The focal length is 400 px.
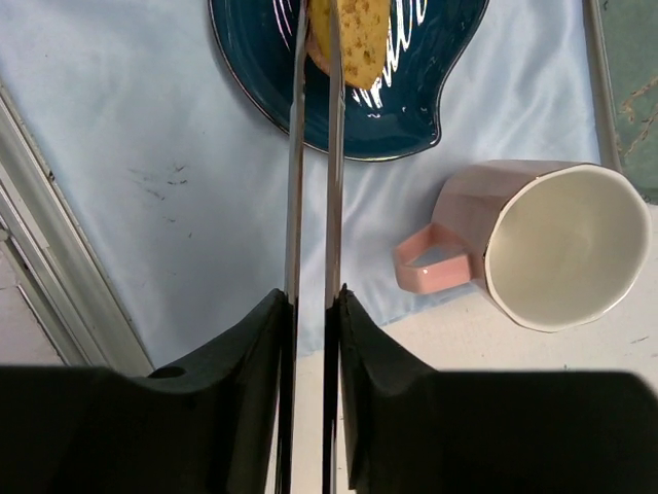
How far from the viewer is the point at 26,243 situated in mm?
267

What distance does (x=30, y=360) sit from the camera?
0.942ft

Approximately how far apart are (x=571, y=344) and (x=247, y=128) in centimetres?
31.2

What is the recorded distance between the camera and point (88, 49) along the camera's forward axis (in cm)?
23.9

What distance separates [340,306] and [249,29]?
17.6cm

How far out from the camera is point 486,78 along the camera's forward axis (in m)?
0.267

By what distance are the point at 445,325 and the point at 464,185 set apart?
0.123 m

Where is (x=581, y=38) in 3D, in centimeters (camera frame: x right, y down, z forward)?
(16.6, -14.1, 26.2)

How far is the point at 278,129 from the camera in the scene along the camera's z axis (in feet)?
0.870

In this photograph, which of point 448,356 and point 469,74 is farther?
point 448,356

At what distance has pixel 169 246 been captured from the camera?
27.5 cm

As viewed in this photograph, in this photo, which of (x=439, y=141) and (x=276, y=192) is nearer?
(x=439, y=141)

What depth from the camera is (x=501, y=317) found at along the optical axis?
0.322 m

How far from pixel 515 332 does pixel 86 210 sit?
330 mm

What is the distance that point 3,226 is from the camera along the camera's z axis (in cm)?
26.3

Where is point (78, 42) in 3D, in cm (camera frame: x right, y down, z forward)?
(-15.0, -12.6, 23.8)

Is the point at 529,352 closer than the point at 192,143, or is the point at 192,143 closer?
the point at 192,143
